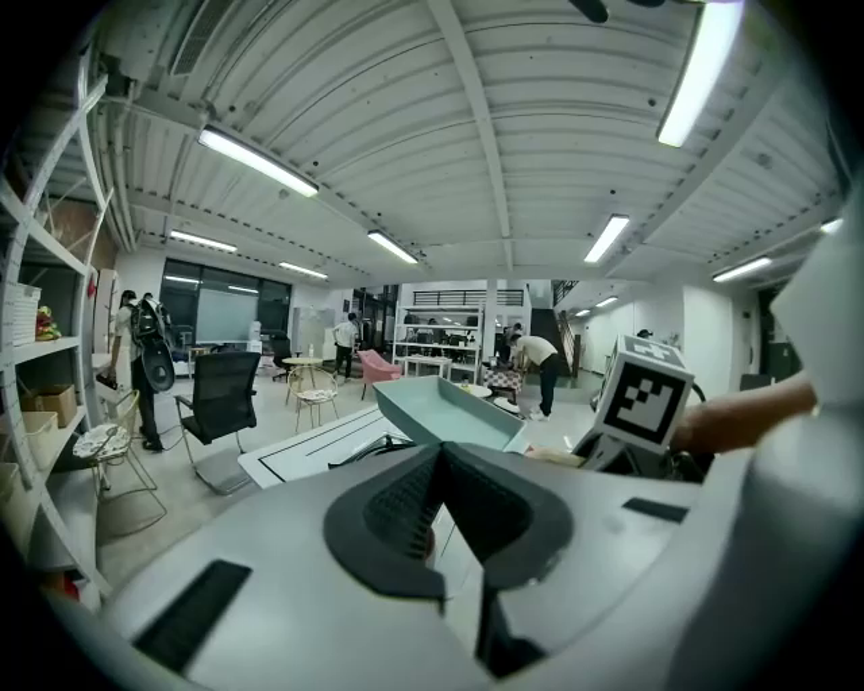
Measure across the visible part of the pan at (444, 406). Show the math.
Actual size: about 22.8 cm
Edges: (378, 405), (517, 417)
Size in pixels = sqrt((517 - 378)^2 + (417 - 405)^2) = 140 px
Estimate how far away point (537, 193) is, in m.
1.878
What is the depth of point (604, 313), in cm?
442.8
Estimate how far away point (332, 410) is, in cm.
261.1
